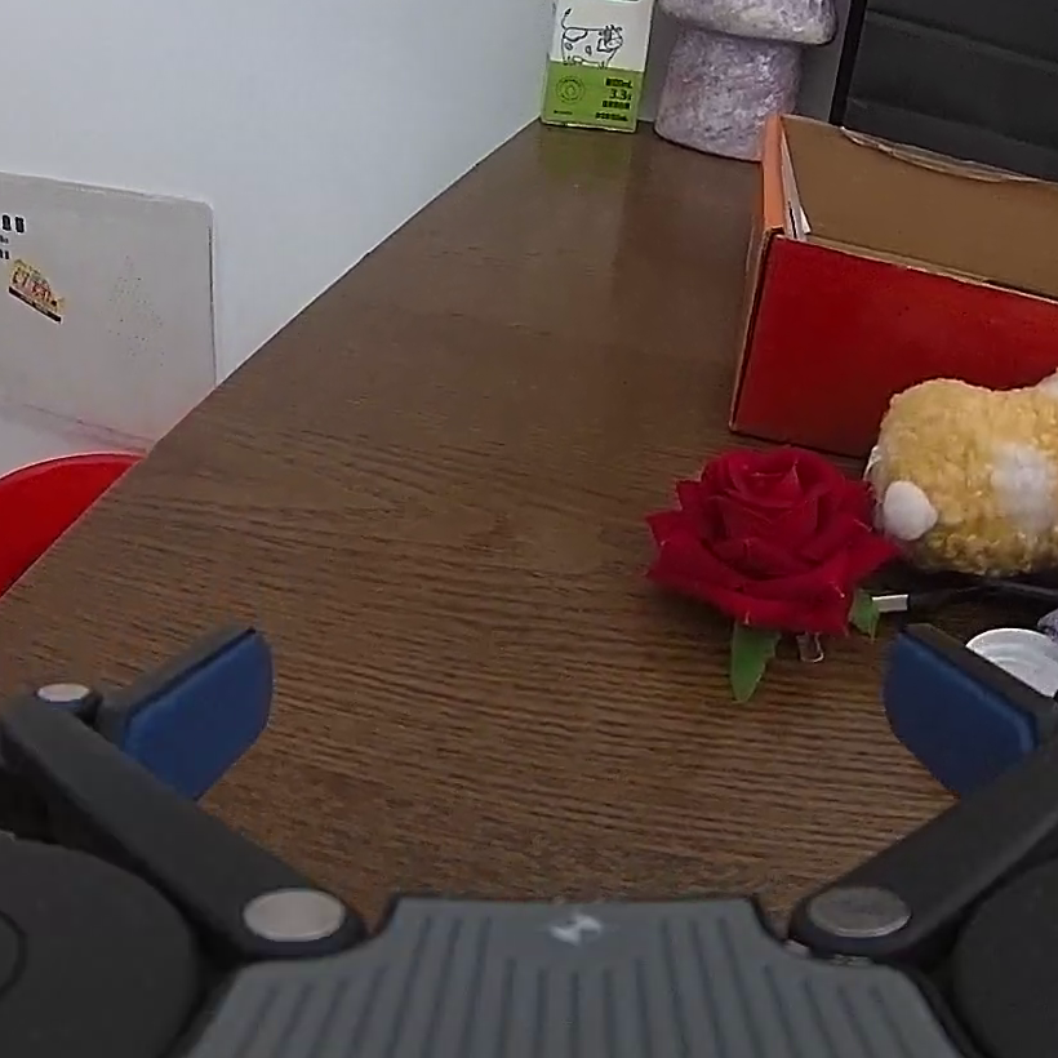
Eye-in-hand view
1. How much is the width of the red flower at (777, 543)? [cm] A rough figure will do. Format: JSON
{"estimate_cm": 5}
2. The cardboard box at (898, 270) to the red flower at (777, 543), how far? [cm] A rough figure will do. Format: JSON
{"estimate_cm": 11}
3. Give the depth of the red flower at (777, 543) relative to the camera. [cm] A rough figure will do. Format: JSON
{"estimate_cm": 23}
